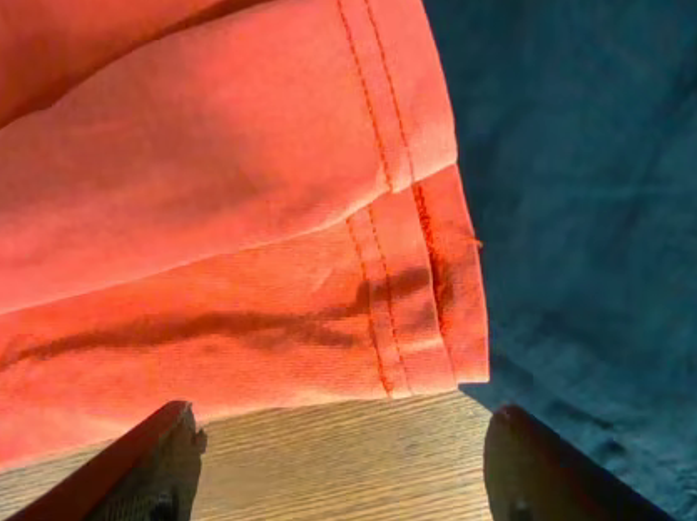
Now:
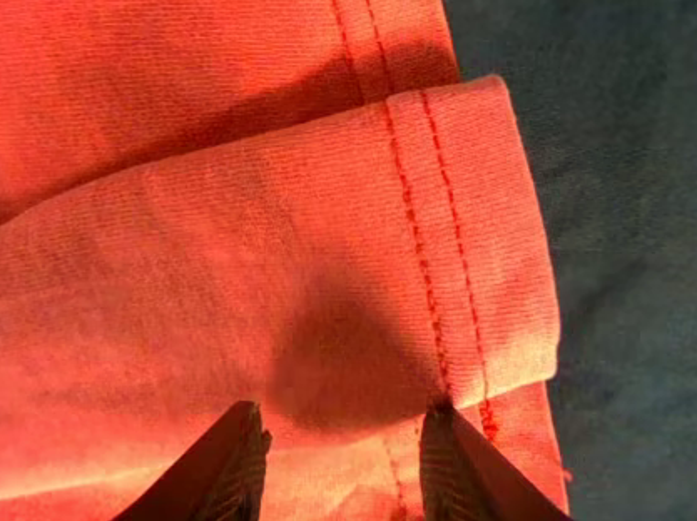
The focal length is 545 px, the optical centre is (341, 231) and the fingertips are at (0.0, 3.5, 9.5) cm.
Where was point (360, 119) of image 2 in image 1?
out of view
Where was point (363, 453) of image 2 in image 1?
[336, 242]
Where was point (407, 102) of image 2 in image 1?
out of view
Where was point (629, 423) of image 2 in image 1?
[531, 223]
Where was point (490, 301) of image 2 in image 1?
[406, 100]
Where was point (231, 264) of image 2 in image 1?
[236, 96]
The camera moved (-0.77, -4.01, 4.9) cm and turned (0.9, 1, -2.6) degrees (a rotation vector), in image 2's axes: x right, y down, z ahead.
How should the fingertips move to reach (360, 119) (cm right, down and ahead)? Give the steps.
In image 1: out of view, so can't triangulate
Depth by eye ≈ 8.7 cm
Right of the camera = (x - centre x) · depth / focal length = (360 - 341) · 8.7 / 545 = 0.3 cm
Down from the camera = (y - centre y) · depth / focal length = (119 - 231) · 8.7 / 545 = -1.8 cm
From the fingertips = (right, down, depth) - fingertips = (0.3, -1.8, 8.7) - (0.0, 3.5, 9.5) = (0.3, -5.3, -0.8) cm
Between the fingers? no
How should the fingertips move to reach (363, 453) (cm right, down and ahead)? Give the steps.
In image 1: (336, 242)
Lens distortion: small
Corrected for the turn = (336, 242) rotated by (-0.9, -1, 2.6) degrees = (326, 250)
Parallax in y = 250 - 453 = -203 px
Pixels from centre = 250 - 231 = 19 px
Depth = (focal length · move down - pixels from centre · move ahead) / parallax = (545 · (-4.01) - 19 · 4.9) / (-203) = (-2185.45 - 93.1) / (-203) = -2278.55 / (-203) = 11.2 cm
Right of the camera = (x - centre x) · depth / focal length = (363 - 341) · 11.2 / 545 = 0.5 cm
Down from the camera = (y - centre y) · depth / focal length = (453 - 231) · 11.2 / 545 = 4.6 cm
From the fingertips = (right, down, depth) - fingertips = (0.5, 4.6, 11.2) - (0.0, 3.5, 9.5) = (0.5, 1.1, 1.7) cm
Between the fingers? maybe
